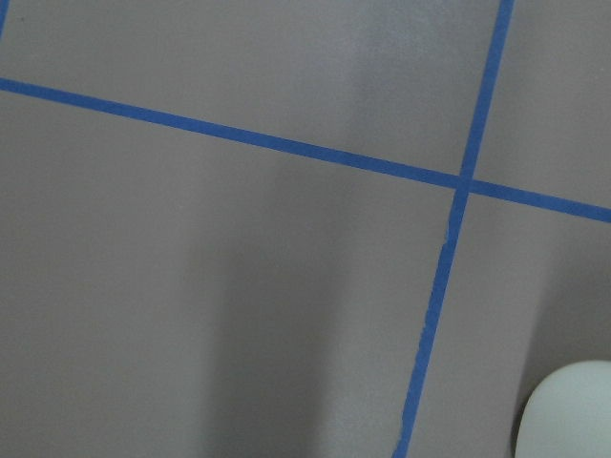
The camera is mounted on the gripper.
From the camera, how far is the surface at (238, 219)?
[A] 16.7cm [B] 70.9cm [C] 34.4cm
C
From the camera, how far is the surface at (428, 54)?
[A] 50.0cm [B] 14.7cm [C] 33.3cm [D] 22.1cm
C
From the camera, how far is the surface at (94, 411)?
[A] 35.1cm [B] 92.3cm [C] 149.7cm [D] 56.9cm
A
From the camera, how far is the surface at (542, 213)?
[A] 32.2cm [B] 70.2cm
A
From the camera, how far is the surface at (564, 93)?
[A] 32.2cm [B] 19.7cm
A
From the camera, how far is the surface at (73, 288)?
[A] 69.2cm [B] 35.6cm [C] 134.4cm [D] 261.2cm
B
